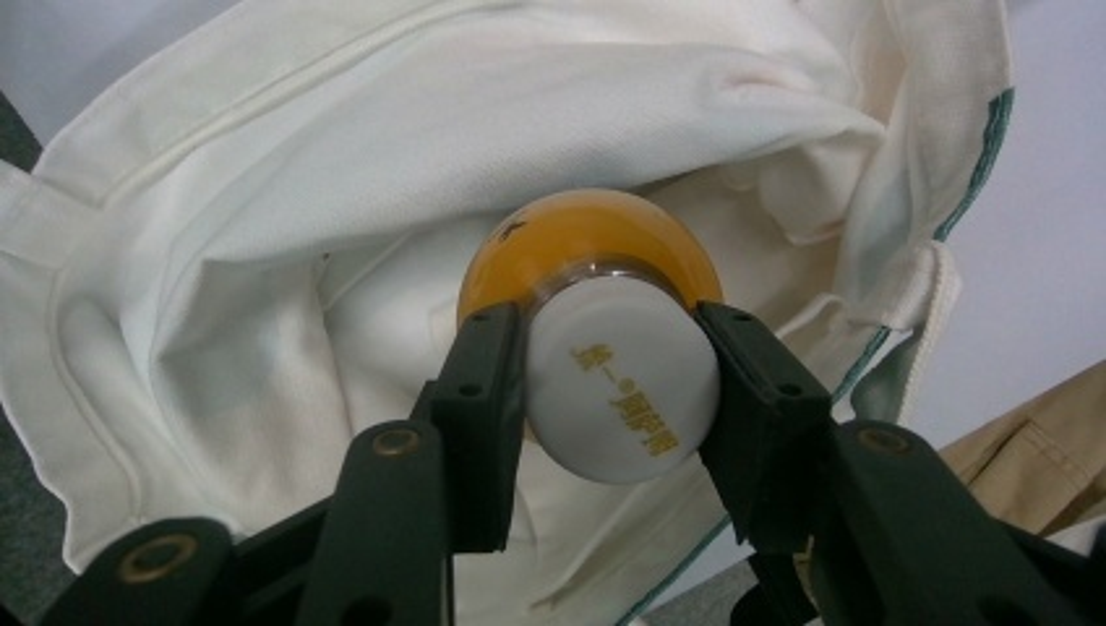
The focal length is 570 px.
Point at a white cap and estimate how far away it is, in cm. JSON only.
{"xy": [619, 353], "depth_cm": 8.8}
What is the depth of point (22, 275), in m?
0.176
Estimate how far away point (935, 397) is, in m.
0.268
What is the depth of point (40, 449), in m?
0.165
